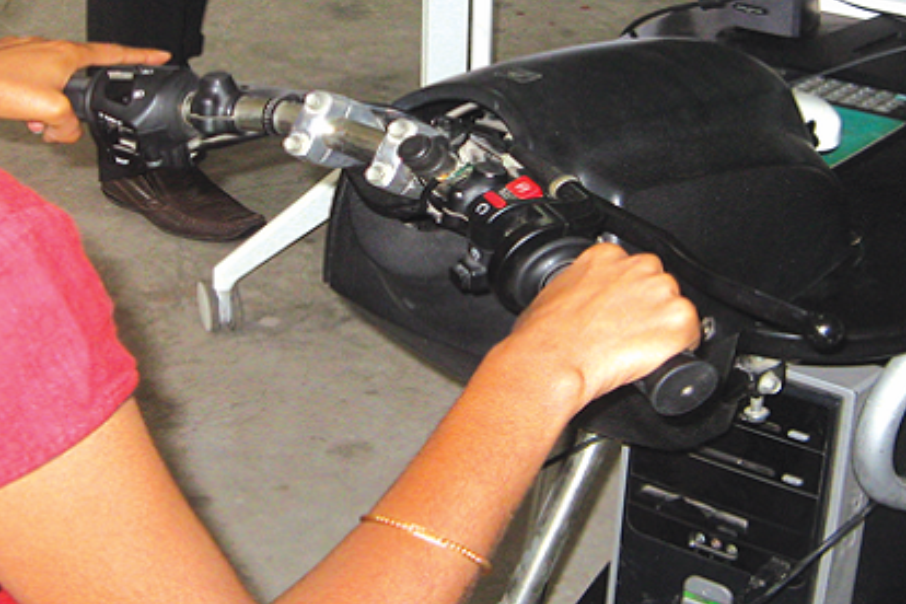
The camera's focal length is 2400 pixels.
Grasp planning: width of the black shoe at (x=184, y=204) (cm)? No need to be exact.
Looks like 9 centimeters.
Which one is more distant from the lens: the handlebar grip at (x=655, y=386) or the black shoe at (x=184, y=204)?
The black shoe sits farther back.
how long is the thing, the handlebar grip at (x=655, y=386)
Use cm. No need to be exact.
around 14 centimeters
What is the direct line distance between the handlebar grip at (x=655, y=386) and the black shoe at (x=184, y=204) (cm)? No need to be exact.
The distance is about 176 centimeters.
